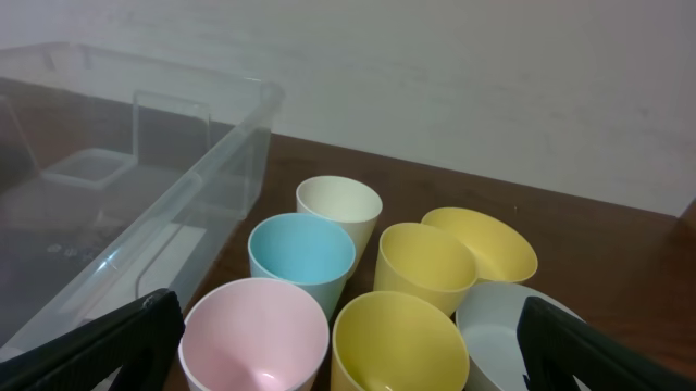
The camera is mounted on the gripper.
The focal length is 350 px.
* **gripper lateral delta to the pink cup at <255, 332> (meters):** left: 0.060
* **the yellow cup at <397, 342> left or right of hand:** right
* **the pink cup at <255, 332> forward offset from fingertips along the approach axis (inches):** 4.0
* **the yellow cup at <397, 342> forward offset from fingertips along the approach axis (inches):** 4.1
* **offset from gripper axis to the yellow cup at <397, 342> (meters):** right: 0.035, down: 0.120
